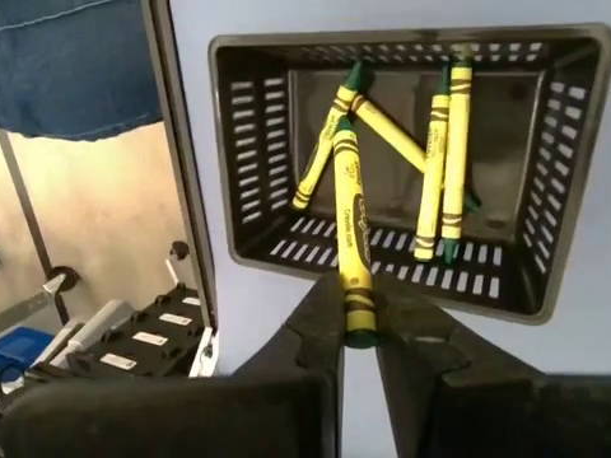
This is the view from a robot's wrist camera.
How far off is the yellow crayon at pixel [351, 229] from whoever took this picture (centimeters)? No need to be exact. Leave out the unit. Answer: 11
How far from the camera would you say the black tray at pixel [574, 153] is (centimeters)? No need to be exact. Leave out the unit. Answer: 14
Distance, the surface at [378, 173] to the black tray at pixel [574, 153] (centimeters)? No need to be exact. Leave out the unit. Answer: 10
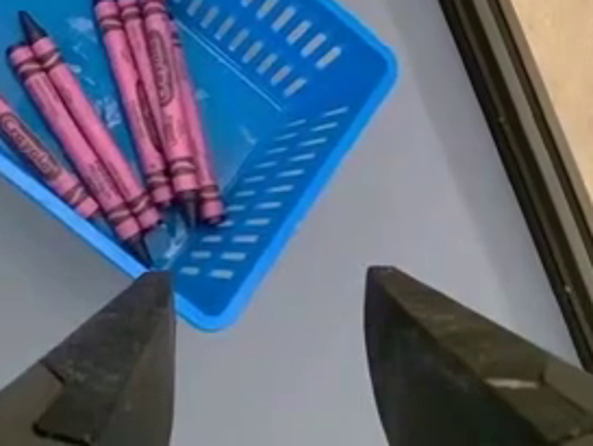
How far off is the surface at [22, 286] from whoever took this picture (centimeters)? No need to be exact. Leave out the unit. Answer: 24
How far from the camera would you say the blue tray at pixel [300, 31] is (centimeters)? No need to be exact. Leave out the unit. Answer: 25
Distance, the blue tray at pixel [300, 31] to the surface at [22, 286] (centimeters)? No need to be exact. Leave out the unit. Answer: 13
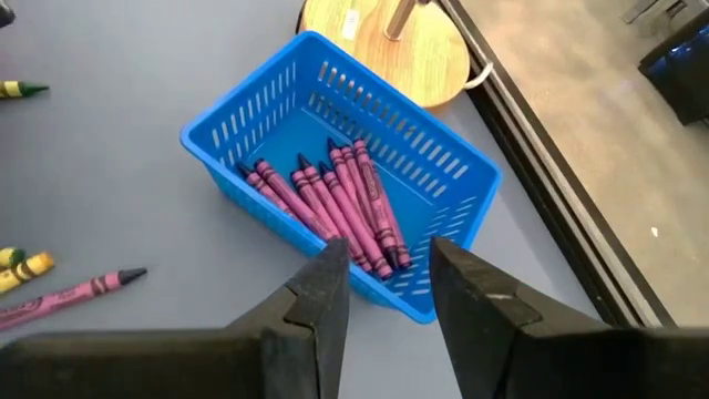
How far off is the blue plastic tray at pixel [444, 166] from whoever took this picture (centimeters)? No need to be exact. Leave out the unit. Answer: 24
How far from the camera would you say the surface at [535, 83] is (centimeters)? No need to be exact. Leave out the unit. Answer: 176
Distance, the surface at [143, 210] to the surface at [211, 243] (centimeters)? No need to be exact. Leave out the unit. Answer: 4
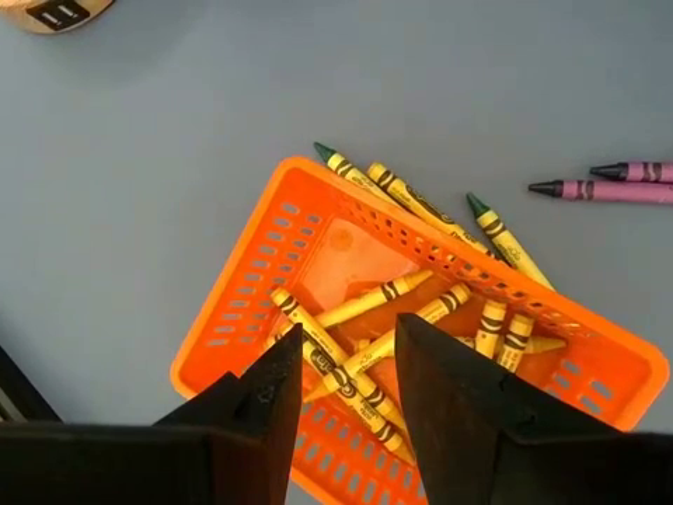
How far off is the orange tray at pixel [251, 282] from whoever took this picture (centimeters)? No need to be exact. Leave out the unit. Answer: 21
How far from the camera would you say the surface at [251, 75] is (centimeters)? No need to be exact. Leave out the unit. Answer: 25
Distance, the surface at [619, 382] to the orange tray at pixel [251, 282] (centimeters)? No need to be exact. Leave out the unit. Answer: 15
